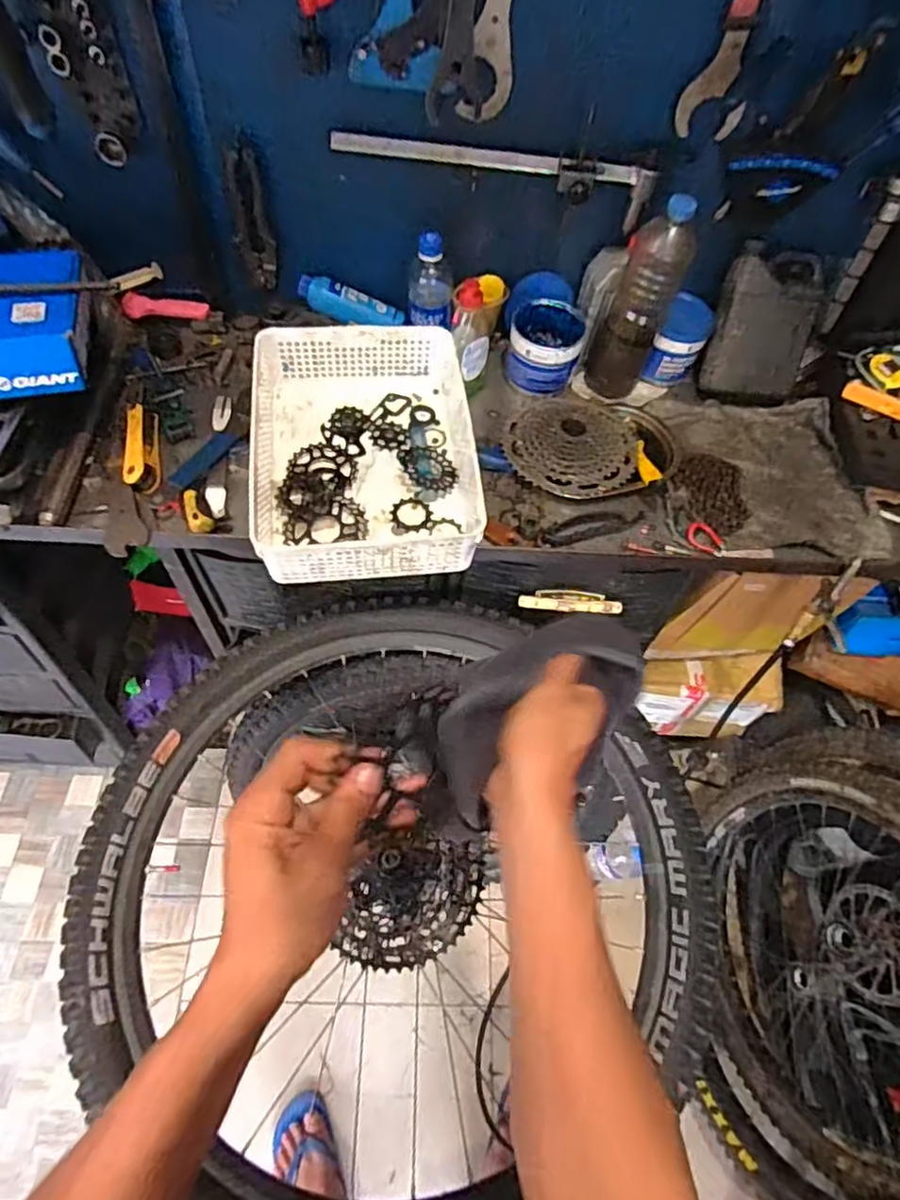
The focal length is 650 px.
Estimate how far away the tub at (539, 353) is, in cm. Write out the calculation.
Endpoints: (544, 298), (544, 395)
Real size ≈ 13.8 cm
Size in the image = 395 − 298 = 97 px
Distance from the camera = focal length × real size / size in the image = 650 × 13.8 / 97 = 92.5 cm
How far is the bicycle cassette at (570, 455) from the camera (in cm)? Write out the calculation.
Endpoints: (503, 445), (637, 445)
Real size ≈ 17.6 cm
Size in the image = 637 − 503 = 134 px
Distance from the camera = focal length × real size / size in the image = 650 × 17.6 / 134 = 85.4 cm
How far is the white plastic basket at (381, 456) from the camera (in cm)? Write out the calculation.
Endpoints: (367, 327), (367, 580)
Real size ≈ 30.3 cm
Size in the image = 580 − 327 = 253 px
Distance from the camera = focal length × real size / size in the image = 650 × 30.3 / 253 = 77.8 cm
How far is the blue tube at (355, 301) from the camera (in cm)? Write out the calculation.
Endpoints: (299, 281), (402, 325)
Real size ≈ 16.1 cm
Size in the image = √((402 − 299)² + (325 − 281)²) = 112 px
Distance from the camera = focal length × real size / size in the image = 650 × 16.1 / 112 = 93.4 cm
